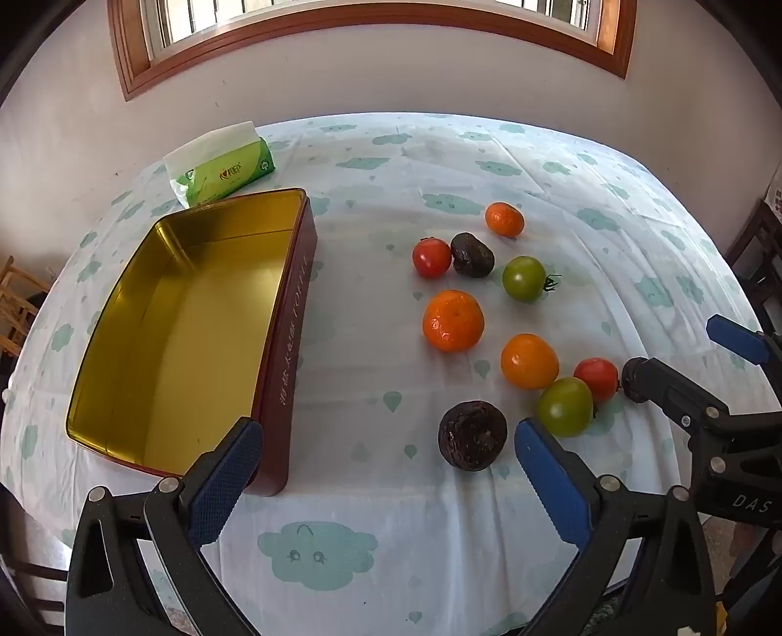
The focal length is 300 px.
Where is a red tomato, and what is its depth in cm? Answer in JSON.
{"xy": [433, 252], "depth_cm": 22.1}
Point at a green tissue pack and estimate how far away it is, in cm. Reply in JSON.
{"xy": [226, 157], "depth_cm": 29.5}
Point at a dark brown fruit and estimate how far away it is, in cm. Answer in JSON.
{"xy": [473, 429], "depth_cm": 14.7}
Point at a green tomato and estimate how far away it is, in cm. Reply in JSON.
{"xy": [563, 409], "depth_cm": 14.8}
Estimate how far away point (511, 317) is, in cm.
21.8
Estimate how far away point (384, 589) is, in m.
0.12
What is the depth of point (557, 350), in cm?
20.1
